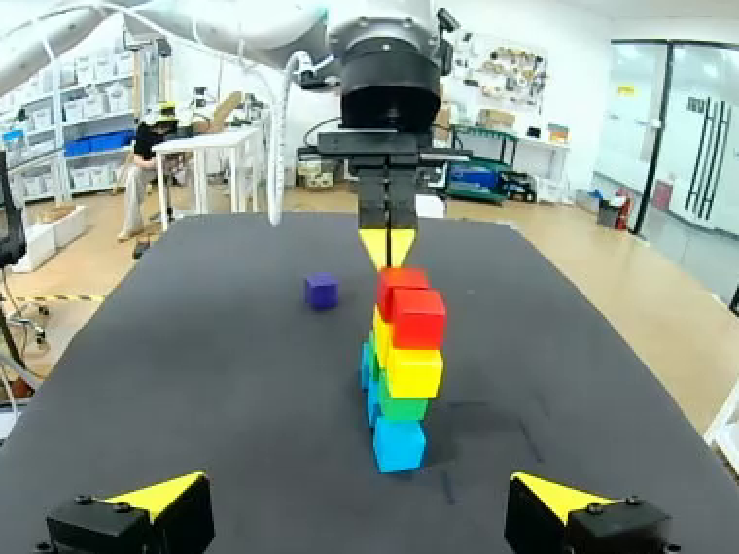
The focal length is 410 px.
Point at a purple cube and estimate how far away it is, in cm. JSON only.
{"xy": [319, 286], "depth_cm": 46.1}
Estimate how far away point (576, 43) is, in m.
3.49
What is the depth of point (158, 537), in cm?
7.0
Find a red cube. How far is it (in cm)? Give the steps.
Pixel: (421, 315)
Opposite edges: (419, 290), (419, 348)
Apparent span = 348 - 290 = 58 px
True span ≈ 3.8 cm
Distance from the camera = focal length × true span / apparent span = 410 × 3.8 / 58 = 26.9 cm
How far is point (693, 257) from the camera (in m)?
3.08
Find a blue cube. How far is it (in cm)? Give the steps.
Pixel: (397, 438)
Opposite edges: (374, 444), (424, 444)
Apparent span = 424 - 374 = 50 px
True span ≈ 3.5 cm
Distance from the camera = focal length × true span / apparent span = 410 × 3.5 / 50 = 28.7 cm
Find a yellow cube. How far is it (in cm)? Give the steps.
Pixel: (415, 370)
Opposite edges: (387, 373), (440, 373)
Apparent span = 440 - 387 = 53 px
True span ≈ 3.4 cm
Distance from the camera = focal length × true span / apparent span = 410 × 3.4 / 53 = 26.3 cm
